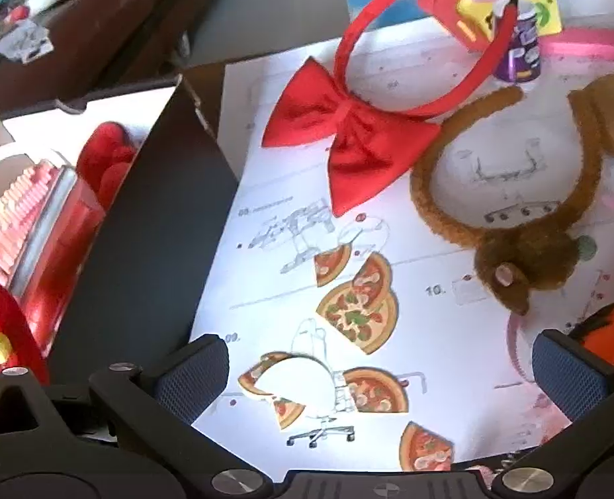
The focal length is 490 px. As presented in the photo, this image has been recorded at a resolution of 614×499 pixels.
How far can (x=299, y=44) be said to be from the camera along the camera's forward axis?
59.76 inches

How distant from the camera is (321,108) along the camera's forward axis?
39.1cm

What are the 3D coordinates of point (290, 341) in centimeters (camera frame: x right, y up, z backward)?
(-1.0, -5.5, -29.6)

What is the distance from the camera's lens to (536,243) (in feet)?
0.767

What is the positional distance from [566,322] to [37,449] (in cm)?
24.8

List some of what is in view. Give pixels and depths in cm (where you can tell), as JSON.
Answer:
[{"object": "desk", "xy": [204, 81]}, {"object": "brown furry headband", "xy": [502, 200], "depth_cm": 29.7}, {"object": "red bow headband", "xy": [356, 128], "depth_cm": 34.1}, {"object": "container", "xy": [32, 141]}]

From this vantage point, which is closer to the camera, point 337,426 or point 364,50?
point 337,426

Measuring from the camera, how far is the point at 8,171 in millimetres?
329

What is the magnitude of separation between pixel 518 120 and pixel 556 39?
105 millimetres

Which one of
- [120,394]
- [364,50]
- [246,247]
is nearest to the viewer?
[120,394]

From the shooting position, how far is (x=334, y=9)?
163.5 cm

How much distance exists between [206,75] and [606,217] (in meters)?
0.495

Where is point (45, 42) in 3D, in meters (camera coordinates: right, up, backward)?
(-0.644, 0.472, -0.987)

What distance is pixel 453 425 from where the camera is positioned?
0.744 ft

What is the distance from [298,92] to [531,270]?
259 millimetres

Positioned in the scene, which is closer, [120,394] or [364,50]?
[120,394]

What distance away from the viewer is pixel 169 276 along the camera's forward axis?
312 millimetres

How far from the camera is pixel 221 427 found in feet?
0.897
